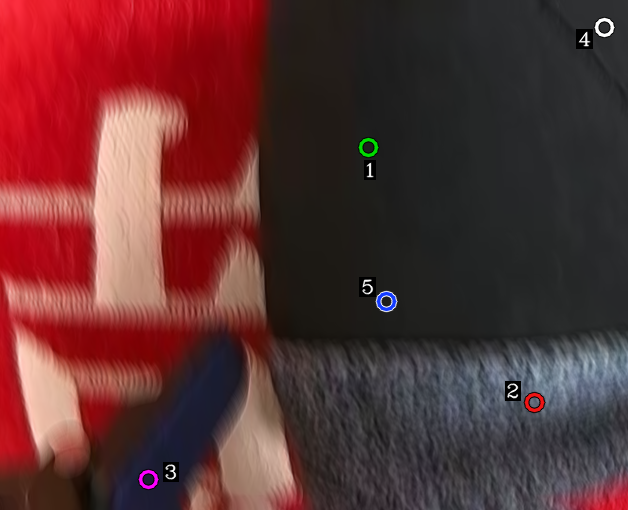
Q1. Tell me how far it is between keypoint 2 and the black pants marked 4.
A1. ~7.3 cm

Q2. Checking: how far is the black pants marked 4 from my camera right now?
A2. ~9.0 cm

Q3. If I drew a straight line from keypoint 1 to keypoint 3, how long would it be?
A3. ~6.9 cm

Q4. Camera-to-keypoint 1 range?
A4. ~9.8 cm

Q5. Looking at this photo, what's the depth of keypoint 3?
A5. ~8.4 cm

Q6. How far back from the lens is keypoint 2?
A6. ~9.1 cm

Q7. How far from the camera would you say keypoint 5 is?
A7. ~9.4 cm

